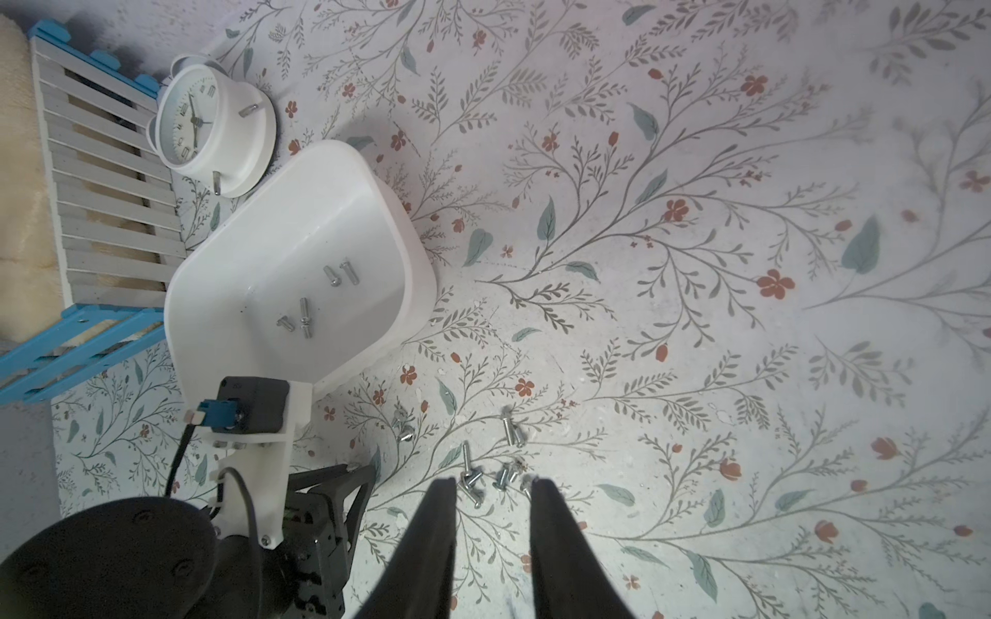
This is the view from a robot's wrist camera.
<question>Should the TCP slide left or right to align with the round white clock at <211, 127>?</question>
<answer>left</answer>
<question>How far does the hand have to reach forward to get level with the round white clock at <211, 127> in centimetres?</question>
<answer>30.6cm</answer>
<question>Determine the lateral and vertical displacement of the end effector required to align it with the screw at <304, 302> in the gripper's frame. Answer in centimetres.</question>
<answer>left by 18.8cm, down by 6.6cm</answer>
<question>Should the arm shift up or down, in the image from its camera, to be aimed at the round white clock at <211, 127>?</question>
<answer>up</answer>
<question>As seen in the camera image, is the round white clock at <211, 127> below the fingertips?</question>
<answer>no</answer>
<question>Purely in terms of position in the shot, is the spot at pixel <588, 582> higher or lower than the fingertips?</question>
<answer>lower</answer>
